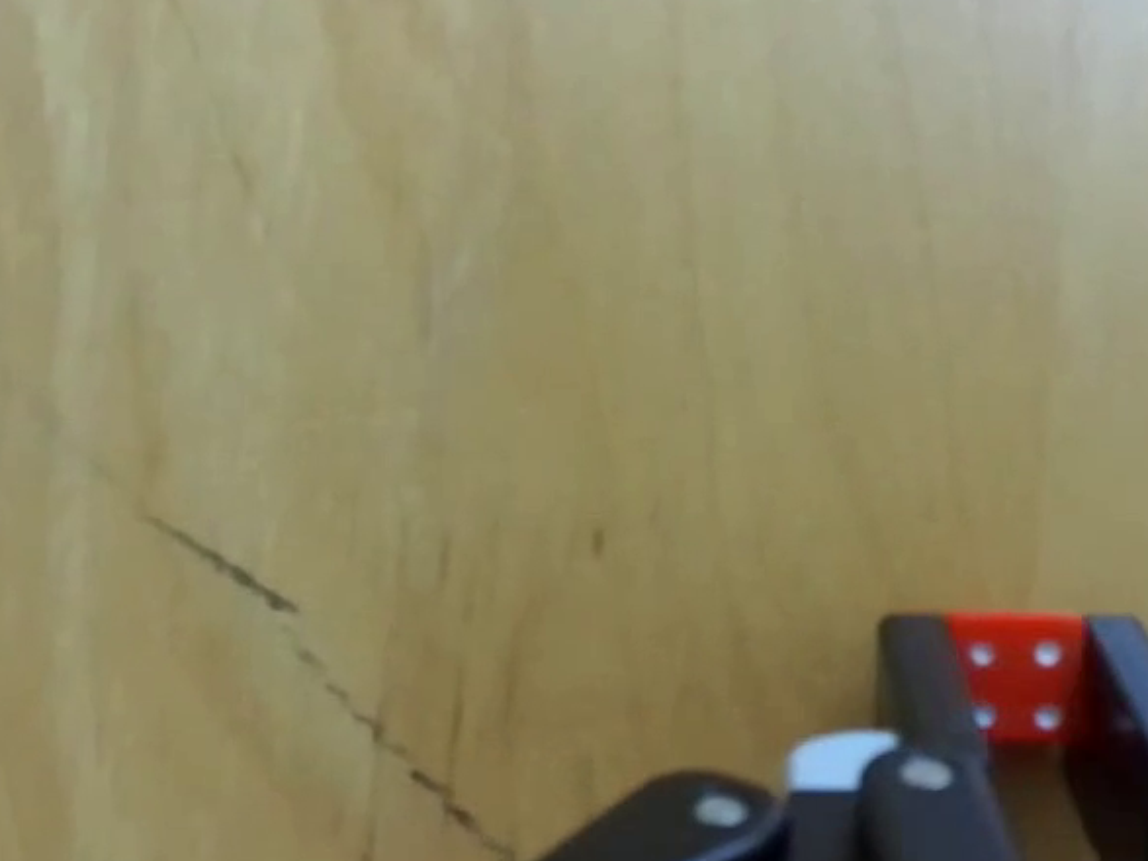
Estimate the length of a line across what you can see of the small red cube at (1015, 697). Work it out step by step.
True size: about 1.5 cm
Opposite edges: (1015, 613), (1015, 744)
Apparent size = 744 - 613 = 131 px
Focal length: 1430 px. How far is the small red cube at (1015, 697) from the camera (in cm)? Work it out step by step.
Distance = focal length * true size / apparent size = 1430 * 1.5 / 131 = 16.4 cm
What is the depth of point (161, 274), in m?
0.18
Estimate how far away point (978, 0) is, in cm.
18.6
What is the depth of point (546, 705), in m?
0.18
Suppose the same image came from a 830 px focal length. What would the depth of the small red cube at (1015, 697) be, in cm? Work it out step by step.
Distance = focal length * true size / apparent size = 830 * 1.5 / 131 = 9.5 cm
